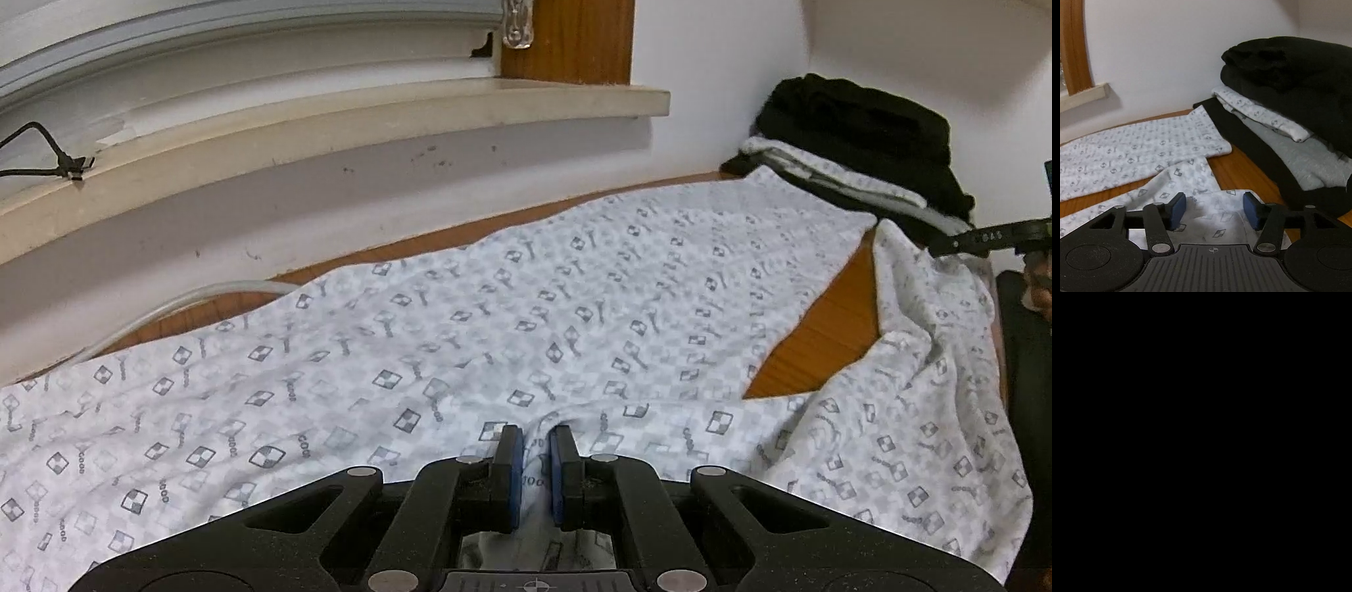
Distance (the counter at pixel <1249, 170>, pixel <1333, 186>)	10.7cm
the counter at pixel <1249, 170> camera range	22.4cm
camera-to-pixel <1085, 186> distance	21.3cm
